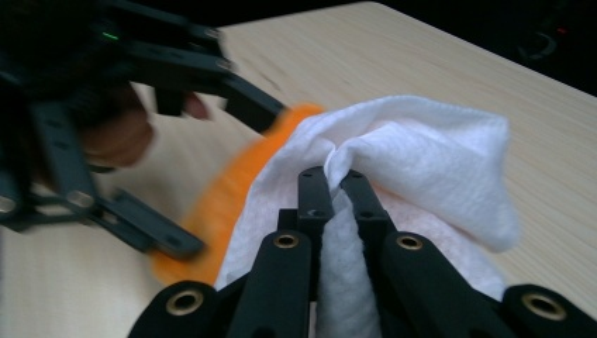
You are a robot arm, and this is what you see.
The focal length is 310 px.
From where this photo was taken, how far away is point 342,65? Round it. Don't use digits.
sixteen inches
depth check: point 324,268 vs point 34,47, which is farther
point 34,47
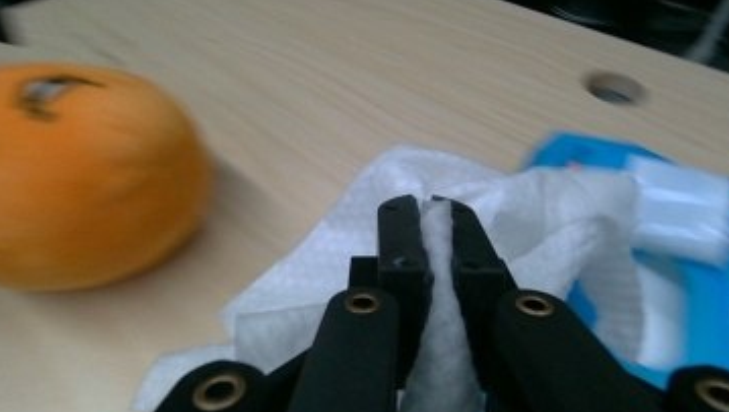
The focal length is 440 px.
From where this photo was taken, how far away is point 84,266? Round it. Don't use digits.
nine inches
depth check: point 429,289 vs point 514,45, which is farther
point 514,45
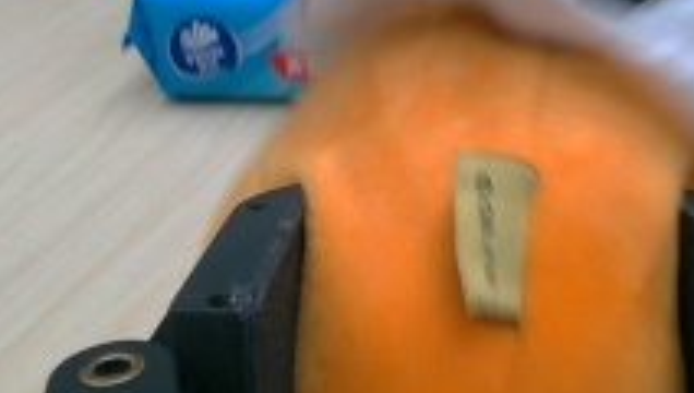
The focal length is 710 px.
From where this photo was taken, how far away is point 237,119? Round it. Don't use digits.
thirteen inches
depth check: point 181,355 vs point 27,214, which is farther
point 27,214
